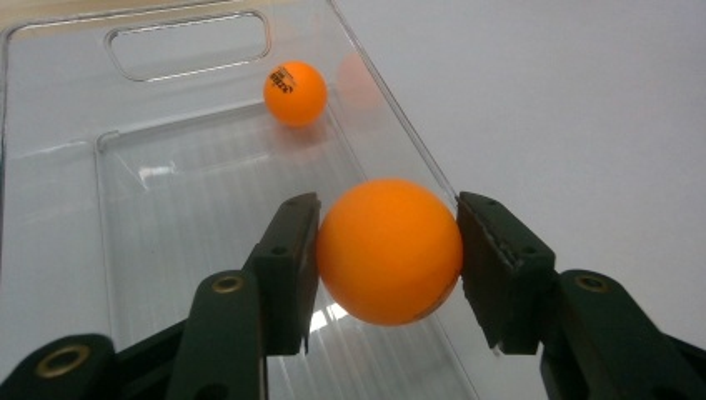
[request] Locate an orange ball with one point.
[reply] (388, 250)
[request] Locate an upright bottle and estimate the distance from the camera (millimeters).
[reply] This photo doesn't show any upright bottle.
[request] From the viewpoint of this shot, is the spot at pixel (385, 84) under 210 mm away? True or false?
[reply] false
[request] Which is closest to the camera between the spot at pixel (107, 67) and the spot at pixel (305, 34)?
[reply] the spot at pixel (107, 67)
